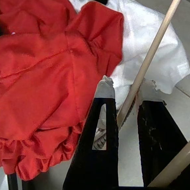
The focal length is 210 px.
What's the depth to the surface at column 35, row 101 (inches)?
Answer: 10.8 inches.
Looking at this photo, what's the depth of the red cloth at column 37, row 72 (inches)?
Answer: 10.7 inches.
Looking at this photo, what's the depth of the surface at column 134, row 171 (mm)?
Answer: 636 millimetres.
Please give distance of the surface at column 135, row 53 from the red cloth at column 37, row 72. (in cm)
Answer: 13.2 centimetres.
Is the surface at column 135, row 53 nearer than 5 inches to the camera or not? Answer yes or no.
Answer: No.
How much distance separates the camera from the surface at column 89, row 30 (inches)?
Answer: 11.3 inches.
